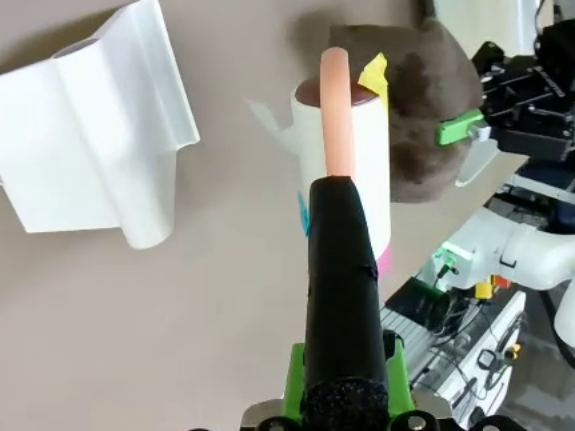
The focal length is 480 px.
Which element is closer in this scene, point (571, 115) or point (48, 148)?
point (48, 148)

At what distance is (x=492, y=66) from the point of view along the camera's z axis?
0.373 meters

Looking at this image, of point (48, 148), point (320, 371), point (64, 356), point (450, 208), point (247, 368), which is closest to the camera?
point (320, 371)

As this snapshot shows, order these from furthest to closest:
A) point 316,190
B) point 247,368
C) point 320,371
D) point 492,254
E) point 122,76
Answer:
point 492,254 → point 247,368 → point 122,76 → point 316,190 → point 320,371

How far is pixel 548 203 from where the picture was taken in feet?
7.023

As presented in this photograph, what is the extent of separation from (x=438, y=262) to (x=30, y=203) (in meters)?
0.810

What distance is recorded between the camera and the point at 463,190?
663mm

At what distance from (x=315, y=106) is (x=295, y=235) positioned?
281 mm

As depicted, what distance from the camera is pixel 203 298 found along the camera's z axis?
407mm

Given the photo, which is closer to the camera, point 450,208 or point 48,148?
point 48,148

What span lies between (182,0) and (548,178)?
2.106 meters

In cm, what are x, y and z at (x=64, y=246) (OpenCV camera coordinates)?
(-15.2, 2.1, 30.7)

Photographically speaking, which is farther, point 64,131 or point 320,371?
point 64,131

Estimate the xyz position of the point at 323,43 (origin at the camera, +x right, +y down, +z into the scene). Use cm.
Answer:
(3.1, -14.9, 40.1)

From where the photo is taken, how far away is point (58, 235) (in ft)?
0.988

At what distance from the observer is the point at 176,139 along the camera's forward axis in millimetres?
334

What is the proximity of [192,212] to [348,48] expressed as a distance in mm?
172

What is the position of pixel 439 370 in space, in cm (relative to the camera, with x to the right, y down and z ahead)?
(35.4, 36.3, 105.7)

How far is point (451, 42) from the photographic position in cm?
32.5

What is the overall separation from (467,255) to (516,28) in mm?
443

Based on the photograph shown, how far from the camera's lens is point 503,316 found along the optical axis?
1144mm

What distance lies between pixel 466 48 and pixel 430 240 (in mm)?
261

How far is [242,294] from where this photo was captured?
1.428ft
